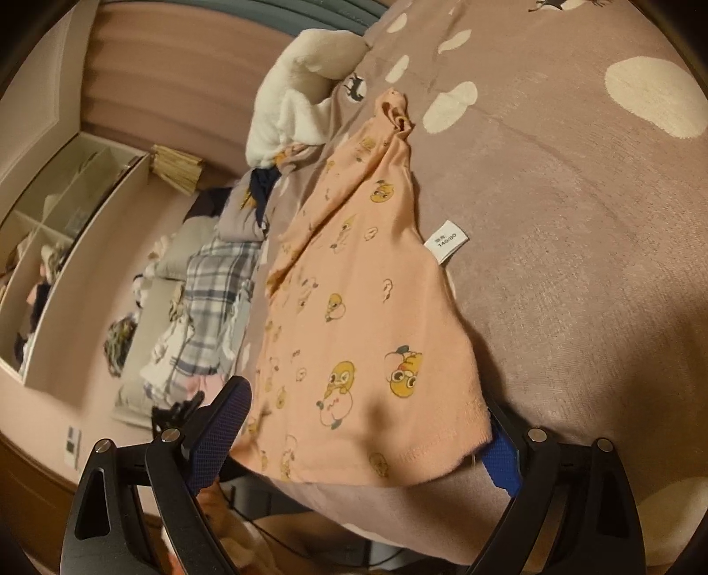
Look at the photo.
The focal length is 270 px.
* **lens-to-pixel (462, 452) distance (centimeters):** 7.8
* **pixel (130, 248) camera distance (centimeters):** 110.7
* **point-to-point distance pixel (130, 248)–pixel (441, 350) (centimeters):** 165.1
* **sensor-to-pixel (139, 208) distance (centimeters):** 117.3
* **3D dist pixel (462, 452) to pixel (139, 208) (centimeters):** 181.6
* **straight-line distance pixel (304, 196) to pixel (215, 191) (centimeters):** 110.9
